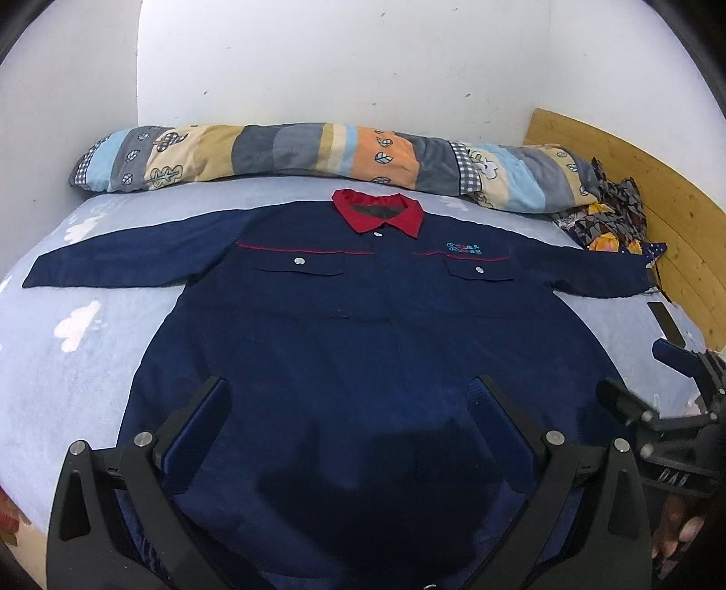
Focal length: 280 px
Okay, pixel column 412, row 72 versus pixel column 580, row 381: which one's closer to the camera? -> Pixel column 580, row 381
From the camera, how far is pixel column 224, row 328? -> 24.7 cm
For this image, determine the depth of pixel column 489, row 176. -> 61.5 cm
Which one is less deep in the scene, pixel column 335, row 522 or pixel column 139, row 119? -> Pixel column 335, row 522
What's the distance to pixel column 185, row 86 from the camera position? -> 72.5 cm
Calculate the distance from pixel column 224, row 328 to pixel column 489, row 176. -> 70.1 cm
